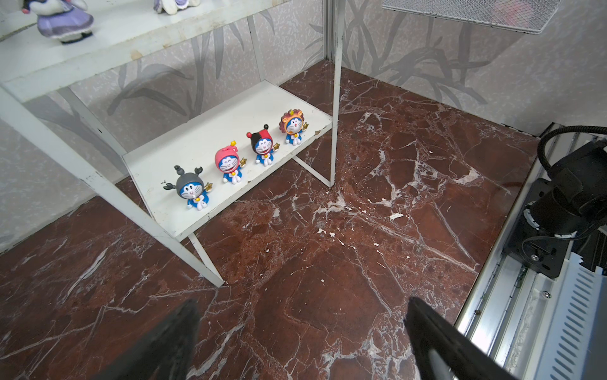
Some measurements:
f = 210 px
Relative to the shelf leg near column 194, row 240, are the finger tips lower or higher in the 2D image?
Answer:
lower
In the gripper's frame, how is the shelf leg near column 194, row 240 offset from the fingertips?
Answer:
left: 21.2 cm, down: 19.0 cm, forward: 28.0 cm
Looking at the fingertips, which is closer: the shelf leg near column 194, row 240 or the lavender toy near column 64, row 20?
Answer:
lavender toy
